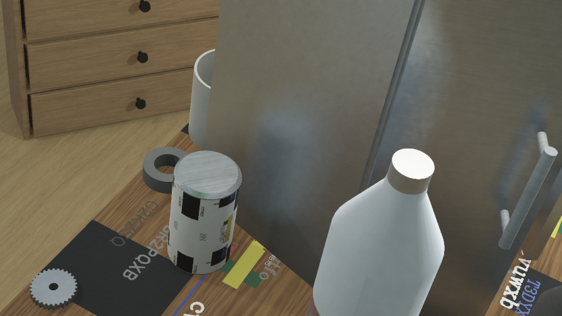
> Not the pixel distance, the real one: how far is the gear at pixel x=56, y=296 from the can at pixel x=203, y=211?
0.168 metres
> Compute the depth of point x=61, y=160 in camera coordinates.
2.176 metres
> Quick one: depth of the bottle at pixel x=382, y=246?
0.616 metres
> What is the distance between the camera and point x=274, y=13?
0.757 metres
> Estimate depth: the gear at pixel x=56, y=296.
0.841 metres
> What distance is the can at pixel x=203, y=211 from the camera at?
0.823 metres
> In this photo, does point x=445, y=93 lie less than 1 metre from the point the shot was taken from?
Yes
